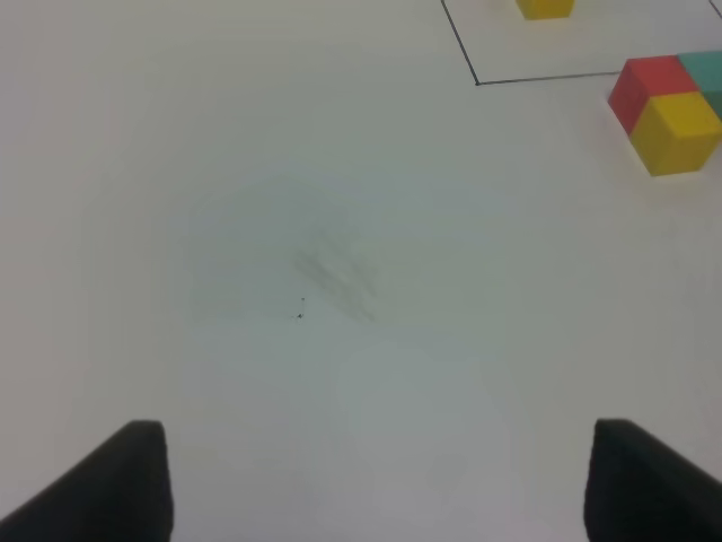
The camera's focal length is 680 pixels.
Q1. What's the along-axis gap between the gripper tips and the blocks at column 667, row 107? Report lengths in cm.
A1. ~36.9 cm.

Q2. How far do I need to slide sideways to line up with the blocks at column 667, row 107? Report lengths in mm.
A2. Right 201 mm.

